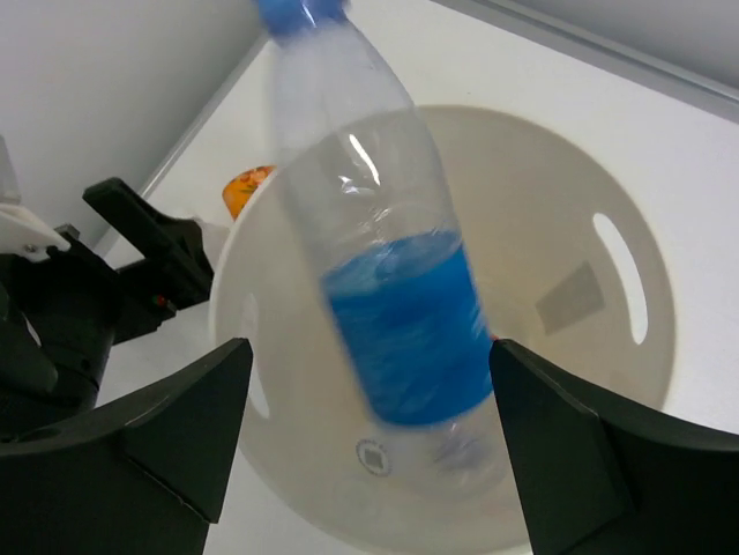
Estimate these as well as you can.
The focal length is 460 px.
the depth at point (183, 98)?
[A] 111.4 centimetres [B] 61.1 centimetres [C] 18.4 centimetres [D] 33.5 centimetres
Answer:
[B]
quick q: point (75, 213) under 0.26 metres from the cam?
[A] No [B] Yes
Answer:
[A]
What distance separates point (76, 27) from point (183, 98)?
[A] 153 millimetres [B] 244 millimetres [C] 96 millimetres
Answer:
[A]
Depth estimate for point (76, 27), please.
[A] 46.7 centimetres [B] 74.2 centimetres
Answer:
[A]
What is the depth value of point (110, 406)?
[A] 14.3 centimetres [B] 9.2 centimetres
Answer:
[B]
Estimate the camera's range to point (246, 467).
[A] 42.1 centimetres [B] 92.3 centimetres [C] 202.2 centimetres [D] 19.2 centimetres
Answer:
[A]
